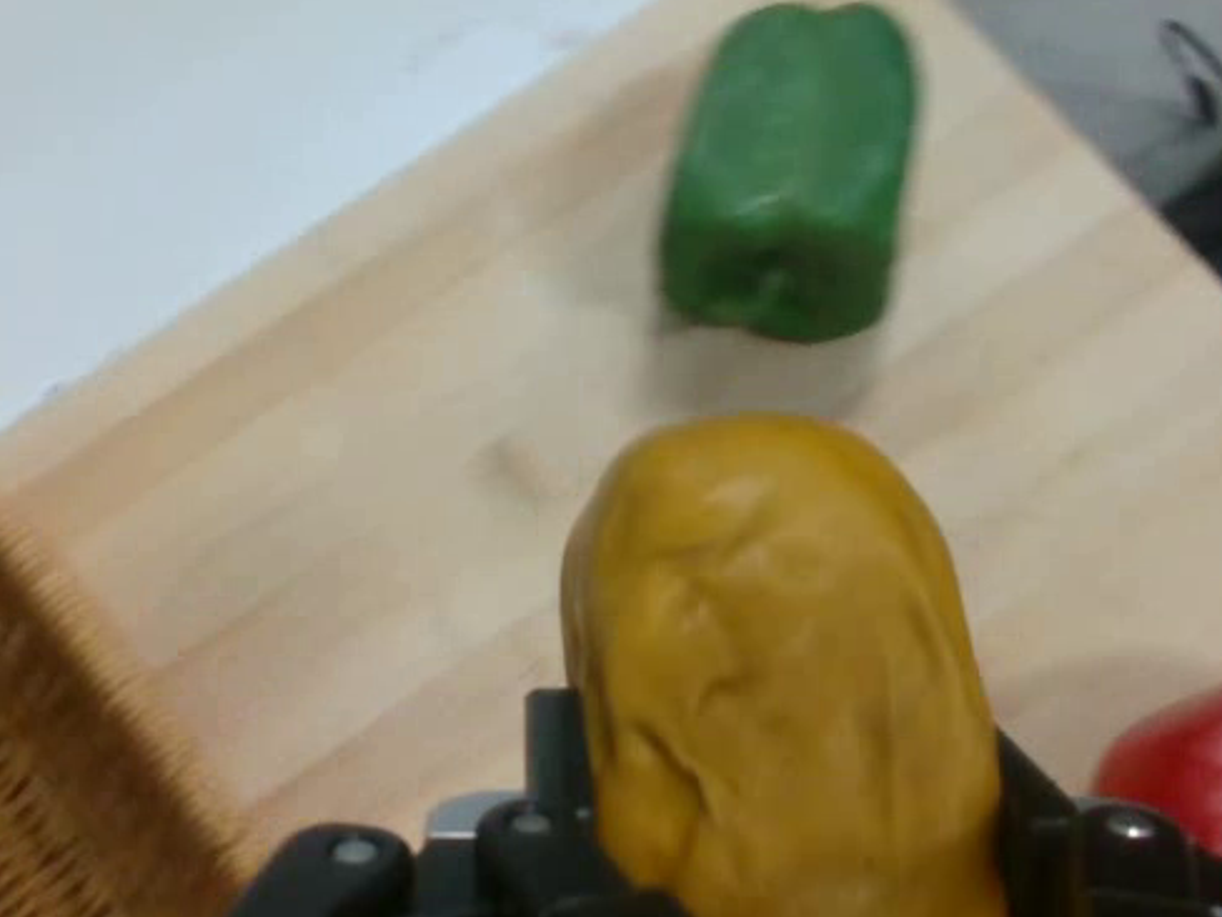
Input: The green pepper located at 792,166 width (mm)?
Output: 59 millimeters
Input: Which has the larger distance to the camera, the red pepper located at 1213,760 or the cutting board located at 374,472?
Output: The cutting board
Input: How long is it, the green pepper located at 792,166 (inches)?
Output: 3.4 inches
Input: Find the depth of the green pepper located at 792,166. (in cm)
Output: 38.1 centimeters
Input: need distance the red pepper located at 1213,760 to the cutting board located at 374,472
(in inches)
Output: 9.1 inches
